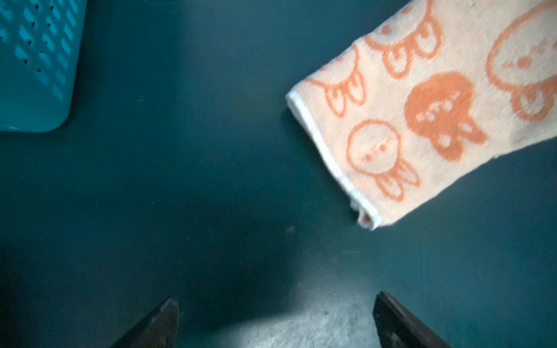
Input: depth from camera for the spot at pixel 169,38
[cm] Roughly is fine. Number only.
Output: 16
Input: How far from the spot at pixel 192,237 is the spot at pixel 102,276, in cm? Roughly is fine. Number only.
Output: 6
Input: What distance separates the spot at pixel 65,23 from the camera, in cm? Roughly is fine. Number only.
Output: 13
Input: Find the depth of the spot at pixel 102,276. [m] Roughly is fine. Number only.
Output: 0.12
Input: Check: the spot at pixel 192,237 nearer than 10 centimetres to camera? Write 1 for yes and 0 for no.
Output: 0
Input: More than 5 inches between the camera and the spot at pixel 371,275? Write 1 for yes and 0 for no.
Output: 1
